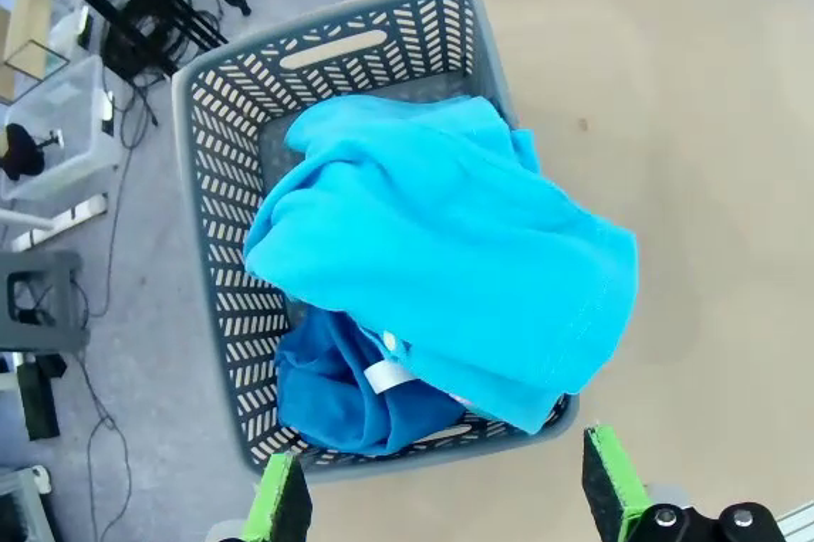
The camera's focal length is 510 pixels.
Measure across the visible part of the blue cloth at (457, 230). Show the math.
True size ~ 14.6 cm
Edge pixels: (382, 351), (520, 130)
Size in the image = sqrt((520 - 382)**2 + (351 - 130)**2) = 261 px
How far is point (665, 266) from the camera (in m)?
0.411
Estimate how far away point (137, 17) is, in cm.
136.0
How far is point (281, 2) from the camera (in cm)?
134.6
